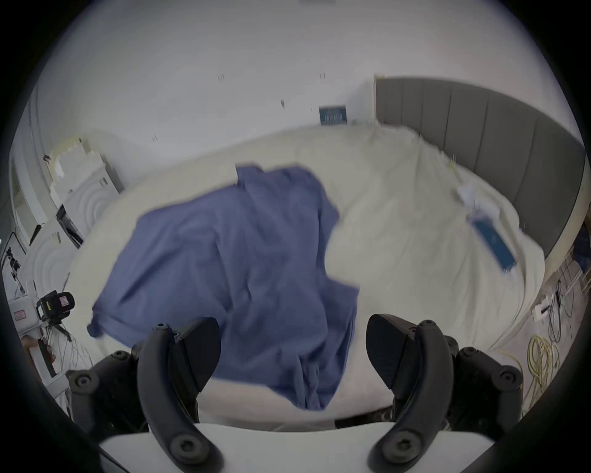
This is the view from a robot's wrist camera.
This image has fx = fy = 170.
How far is pixel 383,244 from me, looking through this camera? Answer in a sentence.
From where the picture was taken, pixel 383,244 is about 265 mm away.
i need the depth for pixel 323,358
Tell me briefly.
Pixel 323,358 lies at roughly 167 mm from the camera.
What's the spatial distance between pixel 323,358 and pixel 295,326? Answer in a sentence.
The vector from pixel 323,358 to pixel 295,326 has a length of 53 mm.
What depth does the camera see pixel 295,326 at? Tell me briefly.
The distance between the lens and pixel 295,326 is 198 mm.
How much distance separates the camera from pixel 179,271? Tell me briefly.
The picture puts pixel 179,271 at a depth of 285 mm.
